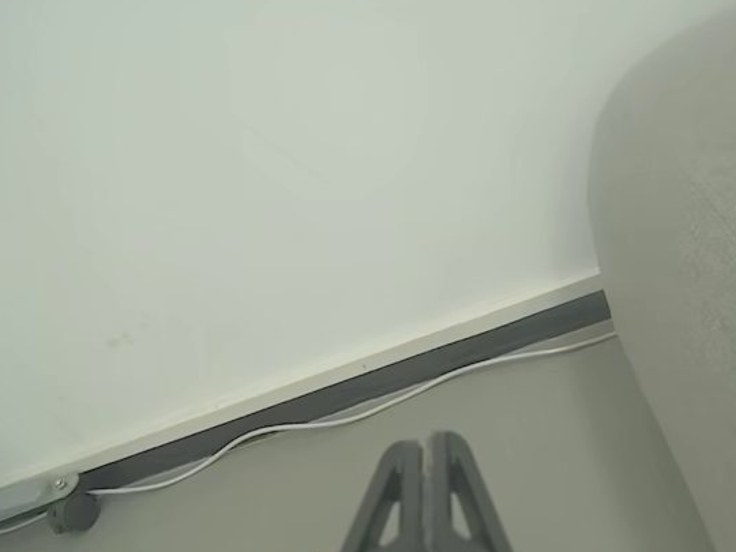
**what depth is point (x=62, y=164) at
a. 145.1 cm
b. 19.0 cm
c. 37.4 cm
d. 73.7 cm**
d

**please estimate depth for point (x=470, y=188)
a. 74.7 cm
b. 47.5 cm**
a

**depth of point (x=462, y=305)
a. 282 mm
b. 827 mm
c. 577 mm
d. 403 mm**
b

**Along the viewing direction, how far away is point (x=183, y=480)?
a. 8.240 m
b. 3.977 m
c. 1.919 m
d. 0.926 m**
d

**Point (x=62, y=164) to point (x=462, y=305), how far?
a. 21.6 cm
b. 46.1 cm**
b

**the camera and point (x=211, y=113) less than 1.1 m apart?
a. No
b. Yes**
b

